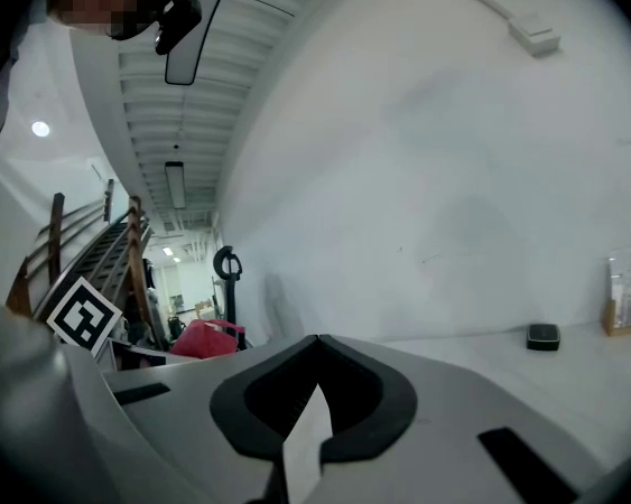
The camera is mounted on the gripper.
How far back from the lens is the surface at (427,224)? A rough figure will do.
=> ~34 cm
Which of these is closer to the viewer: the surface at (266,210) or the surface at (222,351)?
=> the surface at (222,351)
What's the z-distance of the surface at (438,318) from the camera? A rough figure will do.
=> ~33 cm
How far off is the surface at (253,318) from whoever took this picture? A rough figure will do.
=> ~161 cm
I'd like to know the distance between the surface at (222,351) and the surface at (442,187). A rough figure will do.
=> ~50 cm
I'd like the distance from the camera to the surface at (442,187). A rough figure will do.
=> ~30 cm
